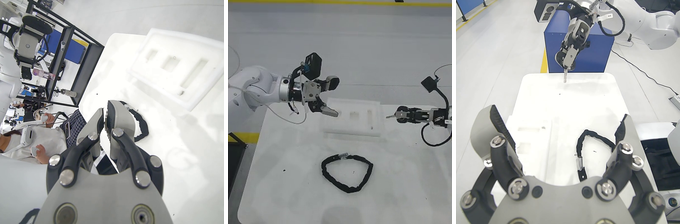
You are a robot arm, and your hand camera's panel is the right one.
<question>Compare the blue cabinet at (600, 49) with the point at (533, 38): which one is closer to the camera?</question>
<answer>the blue cabinet at (600, 49)</answer>
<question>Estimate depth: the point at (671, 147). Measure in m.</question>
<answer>0.479 m</answer>
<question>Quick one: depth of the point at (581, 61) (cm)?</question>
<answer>77.4 cm</answer>
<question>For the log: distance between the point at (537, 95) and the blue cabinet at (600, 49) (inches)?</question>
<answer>18.6 in</answer>
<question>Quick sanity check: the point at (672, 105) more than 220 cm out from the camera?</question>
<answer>no</answer>
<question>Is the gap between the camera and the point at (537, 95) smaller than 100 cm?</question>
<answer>yes</answer>
